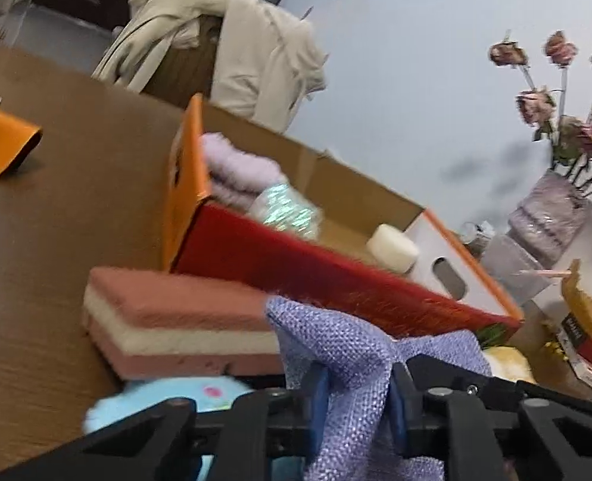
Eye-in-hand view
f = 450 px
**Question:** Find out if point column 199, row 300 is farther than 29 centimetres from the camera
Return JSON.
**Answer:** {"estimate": false}

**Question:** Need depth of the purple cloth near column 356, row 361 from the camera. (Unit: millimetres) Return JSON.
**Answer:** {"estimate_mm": 118}

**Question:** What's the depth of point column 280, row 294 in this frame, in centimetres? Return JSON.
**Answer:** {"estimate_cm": 28.9}

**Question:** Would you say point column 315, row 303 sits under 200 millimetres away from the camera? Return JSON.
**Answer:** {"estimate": false}

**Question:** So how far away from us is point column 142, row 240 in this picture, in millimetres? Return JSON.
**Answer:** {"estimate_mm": 307}

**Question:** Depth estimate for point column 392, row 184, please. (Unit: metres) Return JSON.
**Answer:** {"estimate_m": 1.335}

